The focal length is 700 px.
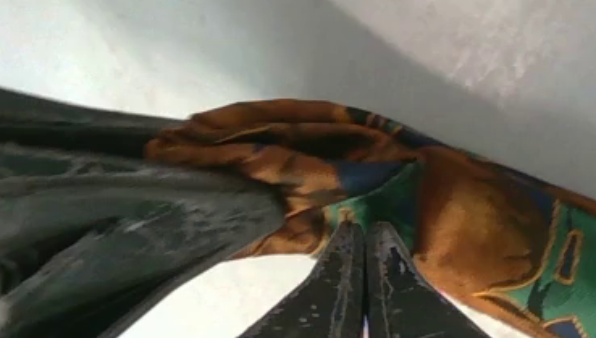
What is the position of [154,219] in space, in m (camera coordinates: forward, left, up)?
(0.144, 0.028, -0.010)

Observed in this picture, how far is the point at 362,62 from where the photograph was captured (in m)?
0.161

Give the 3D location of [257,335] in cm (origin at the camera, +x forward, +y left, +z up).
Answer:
(8.9, 0.5, -2.1)

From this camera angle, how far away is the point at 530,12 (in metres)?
0.130

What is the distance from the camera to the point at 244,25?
0.179m

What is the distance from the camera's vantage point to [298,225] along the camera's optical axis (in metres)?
0.162

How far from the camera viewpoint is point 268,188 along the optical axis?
151 millimetres

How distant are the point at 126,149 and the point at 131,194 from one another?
0.011m

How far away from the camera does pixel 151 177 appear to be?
139 mm

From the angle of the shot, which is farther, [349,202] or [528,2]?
[349,202]

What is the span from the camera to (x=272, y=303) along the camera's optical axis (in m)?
0.221

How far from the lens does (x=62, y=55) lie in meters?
0.236

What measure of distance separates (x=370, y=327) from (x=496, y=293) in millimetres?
59

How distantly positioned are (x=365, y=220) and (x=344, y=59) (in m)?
0.040

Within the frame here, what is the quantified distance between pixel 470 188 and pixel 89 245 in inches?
3.05

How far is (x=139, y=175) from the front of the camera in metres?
0.138

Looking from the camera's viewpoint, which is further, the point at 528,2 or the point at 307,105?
the point at 307,105

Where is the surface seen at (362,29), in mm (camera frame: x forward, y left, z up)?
(157, -15, 32)

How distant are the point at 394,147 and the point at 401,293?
5.9 centimetres
